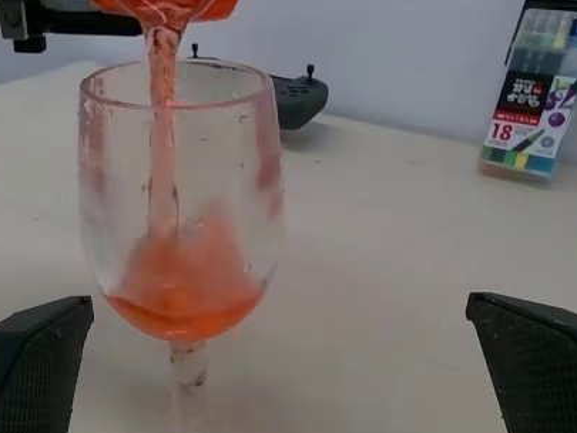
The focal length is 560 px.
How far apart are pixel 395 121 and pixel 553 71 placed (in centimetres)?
18.2

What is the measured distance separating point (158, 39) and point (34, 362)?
0.434ft

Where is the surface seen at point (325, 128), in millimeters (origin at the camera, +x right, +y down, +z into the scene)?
(43, -101, 671)

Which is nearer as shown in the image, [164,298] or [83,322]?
[83,322]

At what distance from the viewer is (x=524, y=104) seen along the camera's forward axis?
567 mm

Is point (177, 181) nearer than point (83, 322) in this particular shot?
No

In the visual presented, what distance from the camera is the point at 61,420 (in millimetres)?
80

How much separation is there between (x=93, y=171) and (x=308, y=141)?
1.571 feet

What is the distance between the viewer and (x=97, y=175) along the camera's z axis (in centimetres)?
16.8

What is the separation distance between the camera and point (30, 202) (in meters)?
0.454

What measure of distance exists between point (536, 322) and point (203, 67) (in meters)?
0.139

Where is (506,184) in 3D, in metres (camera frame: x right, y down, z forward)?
(0.208, -0.030, 0.566)

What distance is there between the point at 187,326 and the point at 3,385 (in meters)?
0.135

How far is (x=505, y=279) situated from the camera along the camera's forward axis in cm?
40.8

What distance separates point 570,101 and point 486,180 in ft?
0.323

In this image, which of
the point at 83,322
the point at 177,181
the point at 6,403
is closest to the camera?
the point at 6,403

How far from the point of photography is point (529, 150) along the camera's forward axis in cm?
56.0

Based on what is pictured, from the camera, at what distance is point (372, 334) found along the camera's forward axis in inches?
13.32

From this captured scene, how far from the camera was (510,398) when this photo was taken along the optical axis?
3.66 inches

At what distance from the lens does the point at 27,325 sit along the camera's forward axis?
0.076 meters

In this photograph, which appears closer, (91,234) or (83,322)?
(83,322)

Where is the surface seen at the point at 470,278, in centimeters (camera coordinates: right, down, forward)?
(12.7, 4.4, 40.6)

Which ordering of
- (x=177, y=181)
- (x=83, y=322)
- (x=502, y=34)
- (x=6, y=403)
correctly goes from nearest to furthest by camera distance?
(x=6, y=403) < (x=83, y=322) < (x=177, y=181) < (x=502, y=34)
